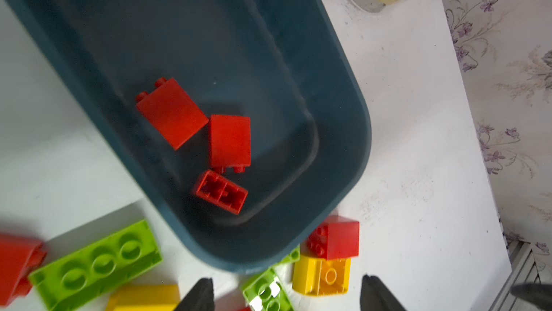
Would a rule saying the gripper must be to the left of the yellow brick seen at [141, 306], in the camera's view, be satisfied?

no

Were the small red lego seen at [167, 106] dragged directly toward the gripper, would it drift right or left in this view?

right

